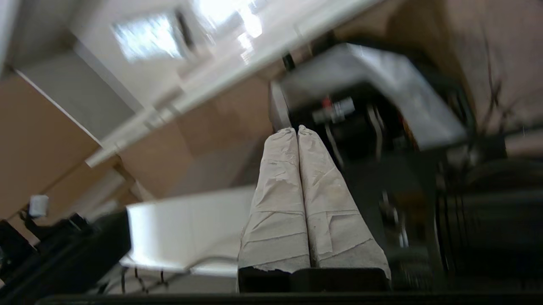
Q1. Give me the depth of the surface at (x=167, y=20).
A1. 0.55 metres

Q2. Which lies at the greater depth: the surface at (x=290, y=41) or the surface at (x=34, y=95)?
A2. the surface at (x=34, y=95)

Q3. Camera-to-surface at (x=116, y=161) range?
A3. 2.03 metres

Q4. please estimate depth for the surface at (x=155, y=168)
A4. 1.97 metres

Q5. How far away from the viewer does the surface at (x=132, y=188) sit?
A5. 2.11 metres

